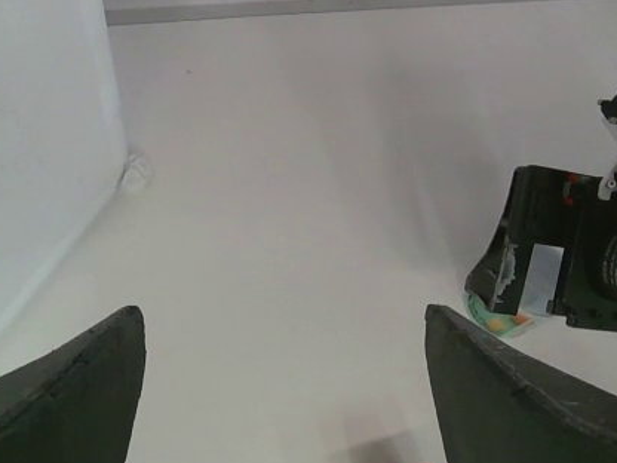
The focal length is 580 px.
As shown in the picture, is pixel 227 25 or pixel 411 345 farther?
pixel 227 25

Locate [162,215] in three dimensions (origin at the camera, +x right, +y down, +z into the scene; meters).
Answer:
(-0.129, -0.014, 0.507)

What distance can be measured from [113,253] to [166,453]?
17.0cm

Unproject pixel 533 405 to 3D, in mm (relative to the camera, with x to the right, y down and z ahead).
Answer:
(33, 25, 84)

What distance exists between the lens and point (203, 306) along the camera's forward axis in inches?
18.77

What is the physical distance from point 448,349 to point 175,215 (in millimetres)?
411

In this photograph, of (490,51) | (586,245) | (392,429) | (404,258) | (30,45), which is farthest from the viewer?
(490,51)

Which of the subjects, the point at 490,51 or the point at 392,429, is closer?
the point at 392,429

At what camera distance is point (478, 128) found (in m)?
0.621

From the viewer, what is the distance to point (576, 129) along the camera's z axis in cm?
64.7

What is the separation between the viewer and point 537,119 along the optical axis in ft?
2.112

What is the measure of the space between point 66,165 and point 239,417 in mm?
227

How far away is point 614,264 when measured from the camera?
35.0 cm

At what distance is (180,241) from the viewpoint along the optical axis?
499 millimetres

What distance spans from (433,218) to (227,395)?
0.842 ft

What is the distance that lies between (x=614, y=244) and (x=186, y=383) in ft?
1.039

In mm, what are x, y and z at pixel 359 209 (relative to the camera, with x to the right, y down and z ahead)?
(48, -20, 548)

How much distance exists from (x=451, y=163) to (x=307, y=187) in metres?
0.155

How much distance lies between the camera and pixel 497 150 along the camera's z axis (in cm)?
61.2

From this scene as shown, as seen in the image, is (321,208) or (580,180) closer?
(580,180)

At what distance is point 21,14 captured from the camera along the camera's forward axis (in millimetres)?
283

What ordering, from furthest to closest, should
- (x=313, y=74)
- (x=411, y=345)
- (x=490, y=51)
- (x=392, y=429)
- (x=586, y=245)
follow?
(x=490, y=51)
(x=313, y=74)
(x=411, y=345)
(x=392, y=429)
(x=586, y=245)

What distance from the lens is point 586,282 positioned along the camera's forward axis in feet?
1.218
